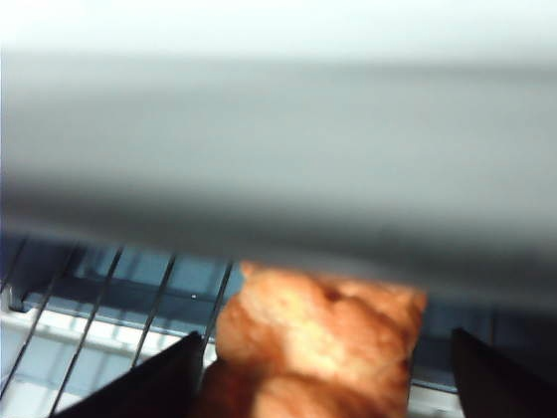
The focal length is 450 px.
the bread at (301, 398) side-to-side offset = left: 0.006 m
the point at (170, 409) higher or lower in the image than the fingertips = lower
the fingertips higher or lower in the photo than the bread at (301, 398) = higher
